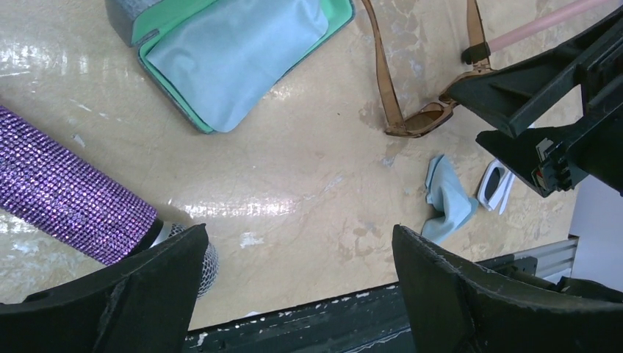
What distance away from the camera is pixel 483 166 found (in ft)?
1.411

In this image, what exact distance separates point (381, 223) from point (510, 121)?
0.547ft

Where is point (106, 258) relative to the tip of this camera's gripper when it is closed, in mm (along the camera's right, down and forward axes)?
(-106, 19, 22)

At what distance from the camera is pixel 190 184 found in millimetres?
226

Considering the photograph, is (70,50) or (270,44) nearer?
(70,50)

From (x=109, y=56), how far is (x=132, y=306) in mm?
166

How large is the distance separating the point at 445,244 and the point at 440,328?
348 millimetres

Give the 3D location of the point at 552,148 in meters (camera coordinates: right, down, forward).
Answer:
(0.167, -0.021, 0.221)

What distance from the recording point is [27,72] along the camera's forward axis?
17.0cm

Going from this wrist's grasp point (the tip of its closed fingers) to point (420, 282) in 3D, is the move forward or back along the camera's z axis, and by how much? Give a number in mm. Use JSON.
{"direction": "back", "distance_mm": 38}

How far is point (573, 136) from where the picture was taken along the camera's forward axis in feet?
0.705

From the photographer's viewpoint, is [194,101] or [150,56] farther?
[194,101]

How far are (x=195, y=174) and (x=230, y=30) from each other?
0.332ft

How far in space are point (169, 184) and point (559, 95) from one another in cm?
27.3

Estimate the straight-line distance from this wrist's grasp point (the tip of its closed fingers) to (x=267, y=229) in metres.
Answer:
0.124

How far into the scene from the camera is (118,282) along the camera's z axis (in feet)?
0.266

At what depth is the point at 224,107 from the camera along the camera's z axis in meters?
0.214

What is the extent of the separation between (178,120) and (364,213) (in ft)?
0.642

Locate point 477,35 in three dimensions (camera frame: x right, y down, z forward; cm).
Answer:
(18.8, -16.7, 36.5)

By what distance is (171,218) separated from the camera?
22.3 cm

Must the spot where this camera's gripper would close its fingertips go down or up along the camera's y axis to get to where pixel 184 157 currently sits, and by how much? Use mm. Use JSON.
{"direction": "up", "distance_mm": 40}

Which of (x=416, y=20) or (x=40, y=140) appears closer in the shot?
(x=40, y=140)

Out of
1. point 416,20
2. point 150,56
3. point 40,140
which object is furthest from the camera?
point 416,20

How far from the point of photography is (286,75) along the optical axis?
0.252 meters

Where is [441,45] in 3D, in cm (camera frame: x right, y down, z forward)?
(13.7, -14.6, 34.3)

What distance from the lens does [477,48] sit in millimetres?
350

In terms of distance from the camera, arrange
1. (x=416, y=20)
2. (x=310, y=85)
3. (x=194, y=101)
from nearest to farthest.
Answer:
1. (x=194, y=101)
2. (x=310, y=85)
3. (x=416, y=20)
